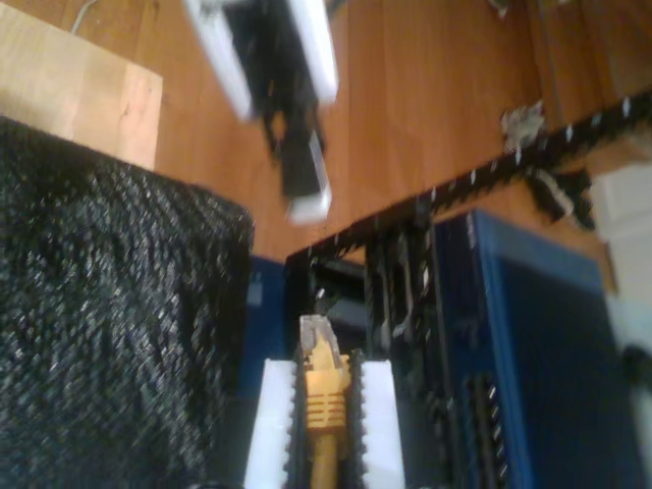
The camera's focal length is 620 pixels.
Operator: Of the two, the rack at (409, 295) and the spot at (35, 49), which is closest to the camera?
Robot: Going with the rack at (409, 295).
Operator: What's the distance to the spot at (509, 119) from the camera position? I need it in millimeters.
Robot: That's 3353 mm.
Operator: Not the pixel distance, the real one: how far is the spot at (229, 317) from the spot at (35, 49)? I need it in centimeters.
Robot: Just about 35.3 cm.
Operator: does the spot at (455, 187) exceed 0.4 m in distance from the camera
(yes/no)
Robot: Yes.
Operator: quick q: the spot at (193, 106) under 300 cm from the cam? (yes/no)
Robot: Yes.
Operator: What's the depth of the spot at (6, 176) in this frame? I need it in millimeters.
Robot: It's 486 mm away.
